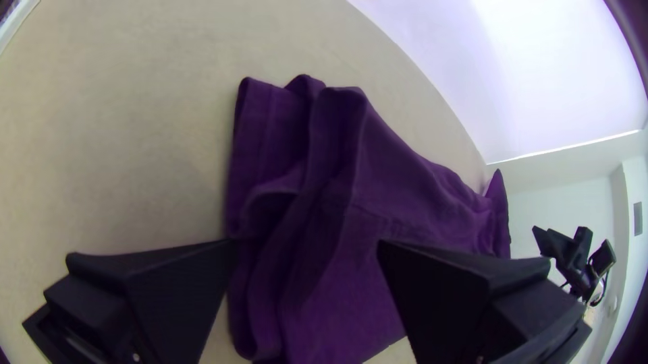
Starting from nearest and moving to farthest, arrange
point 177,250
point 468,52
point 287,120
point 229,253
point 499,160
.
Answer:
point 177,250 < point 229,253 < point 287,120 < point 468,52 < point 499,160

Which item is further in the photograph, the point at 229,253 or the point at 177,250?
the point at 229,253

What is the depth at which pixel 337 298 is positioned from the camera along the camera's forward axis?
137 millimetres

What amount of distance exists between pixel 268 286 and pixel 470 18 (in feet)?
1.677

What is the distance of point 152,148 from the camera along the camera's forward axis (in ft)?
0.321

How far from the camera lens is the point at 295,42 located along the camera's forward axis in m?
0.169

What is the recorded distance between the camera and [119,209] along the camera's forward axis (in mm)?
84

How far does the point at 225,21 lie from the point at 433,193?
0.766ft

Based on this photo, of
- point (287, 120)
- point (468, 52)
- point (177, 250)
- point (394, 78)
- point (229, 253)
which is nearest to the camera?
point (177, 250)

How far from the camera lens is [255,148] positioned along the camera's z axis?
0.376 feet

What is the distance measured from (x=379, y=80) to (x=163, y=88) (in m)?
0.228

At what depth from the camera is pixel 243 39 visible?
5.43 inches

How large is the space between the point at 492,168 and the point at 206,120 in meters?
1.445

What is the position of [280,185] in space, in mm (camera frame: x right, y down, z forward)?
(-13, -1, 108)

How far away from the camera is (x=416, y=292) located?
73 mm

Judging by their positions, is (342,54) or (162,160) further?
(342,54)

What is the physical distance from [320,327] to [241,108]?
0.447 ft

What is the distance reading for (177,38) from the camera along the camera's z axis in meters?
0.108

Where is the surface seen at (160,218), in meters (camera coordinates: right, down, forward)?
(-0.072, 0.016, 0.097)

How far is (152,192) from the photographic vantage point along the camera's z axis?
0.315 feet

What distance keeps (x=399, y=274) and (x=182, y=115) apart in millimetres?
131

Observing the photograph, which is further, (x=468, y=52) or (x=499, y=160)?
(x=499, y=160)

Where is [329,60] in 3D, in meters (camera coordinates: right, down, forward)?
(0.020, -0.116, 0.192)
